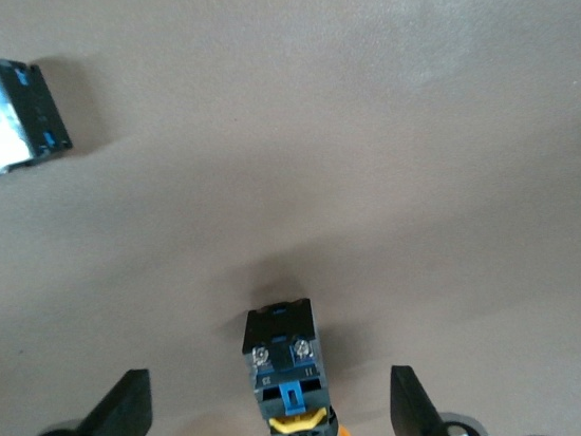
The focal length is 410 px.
When the spot at pixel (358, 261) and the spot at pixel (313, 4) are compared by camera distance, the farther is the spot at pixel (358, 261).
In the real scene, the spot at pixel (313, 4) and the spot at pixel (358, 261) are separated by 0.11m, point to point.
The nearer to the camera, of the spot at pixel (441, 53) and the spot at pixel (572, 347), is the spot at pixel (441, 53).
The 3D distance between the spot at pixel (323, 249) and the spot at pixel (418, 227) comes to 0.04m.
The scene depth at the spot at pixel (116, 102) is 0.16m.
